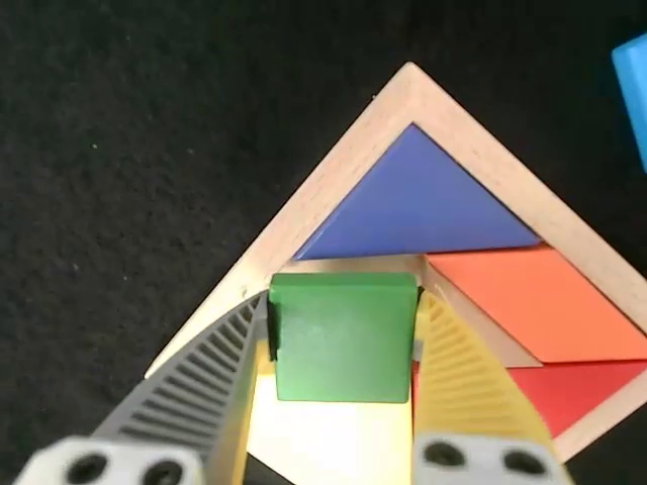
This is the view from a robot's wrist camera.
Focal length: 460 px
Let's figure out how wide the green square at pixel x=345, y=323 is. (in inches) 1.4in
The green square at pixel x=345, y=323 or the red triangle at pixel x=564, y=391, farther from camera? the red triangle
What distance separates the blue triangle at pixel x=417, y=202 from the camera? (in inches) 4.9in
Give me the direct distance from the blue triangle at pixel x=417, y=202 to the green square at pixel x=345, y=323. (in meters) 0.038m
